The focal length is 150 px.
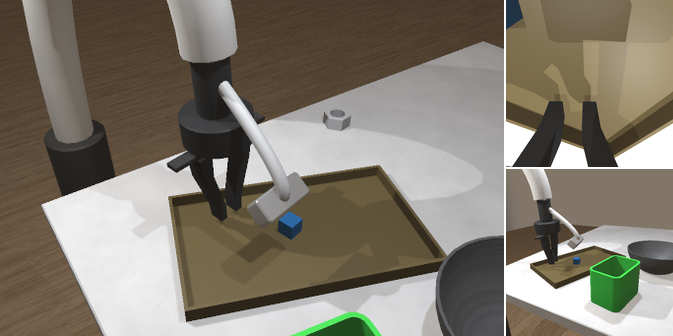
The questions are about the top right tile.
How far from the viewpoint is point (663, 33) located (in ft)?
0.28

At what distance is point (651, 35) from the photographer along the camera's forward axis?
0.09 metres

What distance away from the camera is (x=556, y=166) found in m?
0.21

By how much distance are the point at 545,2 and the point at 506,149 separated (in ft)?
0.60

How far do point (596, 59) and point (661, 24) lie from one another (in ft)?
0.14

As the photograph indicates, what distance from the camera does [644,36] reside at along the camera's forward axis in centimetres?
8.8

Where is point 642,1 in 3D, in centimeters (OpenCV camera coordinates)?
(2.7, -4.3, 7.7)

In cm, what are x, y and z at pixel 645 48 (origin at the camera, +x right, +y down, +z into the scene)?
(3.5, -2.2, 9.3)

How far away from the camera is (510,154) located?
0.19 m

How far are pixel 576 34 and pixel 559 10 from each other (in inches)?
0.61

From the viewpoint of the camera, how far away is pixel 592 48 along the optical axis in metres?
0.09

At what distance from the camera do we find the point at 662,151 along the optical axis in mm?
176

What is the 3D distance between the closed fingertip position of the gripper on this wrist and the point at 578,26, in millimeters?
60

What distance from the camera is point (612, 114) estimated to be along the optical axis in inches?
5.24

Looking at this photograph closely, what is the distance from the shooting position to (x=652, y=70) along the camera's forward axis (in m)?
0.10

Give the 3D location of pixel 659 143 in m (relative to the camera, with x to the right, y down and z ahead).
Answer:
(0.079, 0.067, 0.165)

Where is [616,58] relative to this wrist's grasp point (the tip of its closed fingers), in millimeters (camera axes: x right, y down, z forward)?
(30, -37, -15)

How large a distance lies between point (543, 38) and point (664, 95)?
98mm

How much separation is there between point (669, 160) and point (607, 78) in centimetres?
15.8

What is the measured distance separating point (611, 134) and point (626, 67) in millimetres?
80
